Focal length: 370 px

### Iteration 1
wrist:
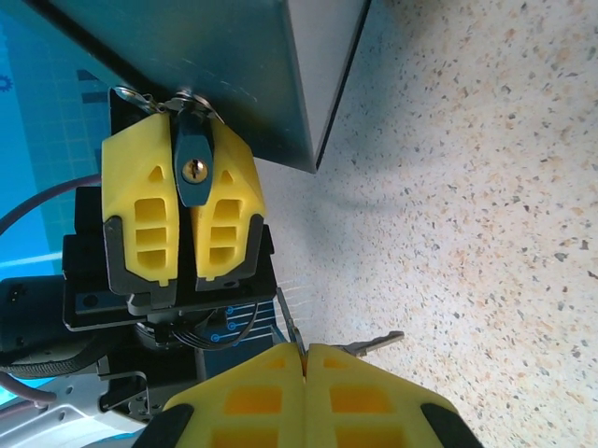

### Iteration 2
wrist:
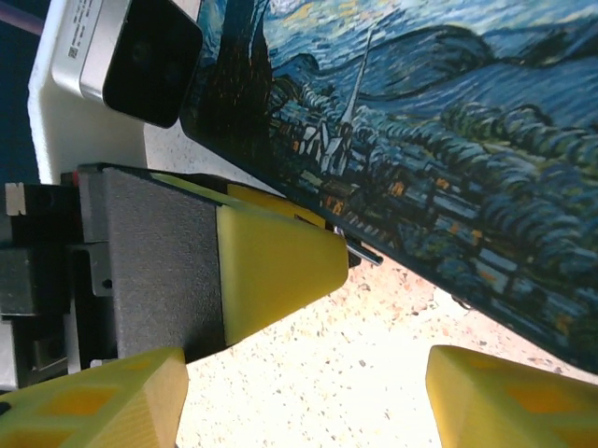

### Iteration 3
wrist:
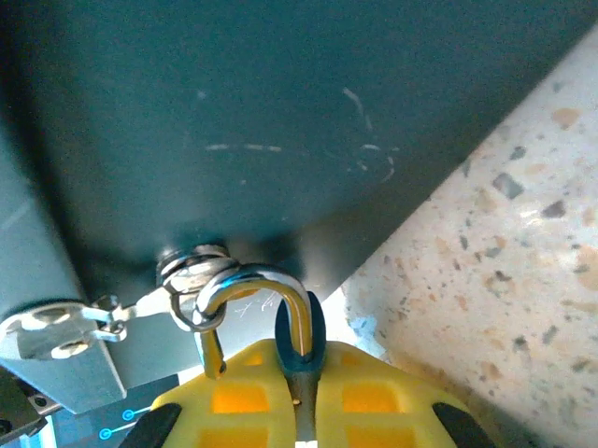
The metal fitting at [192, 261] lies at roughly 2.4 inches from the camera.
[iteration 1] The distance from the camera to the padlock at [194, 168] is 4.7 inches.
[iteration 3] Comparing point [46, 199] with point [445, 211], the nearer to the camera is point [46, 199].
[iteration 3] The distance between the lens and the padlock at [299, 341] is 2.9 inches.
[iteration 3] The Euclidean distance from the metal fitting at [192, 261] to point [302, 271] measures 1.2 inches.
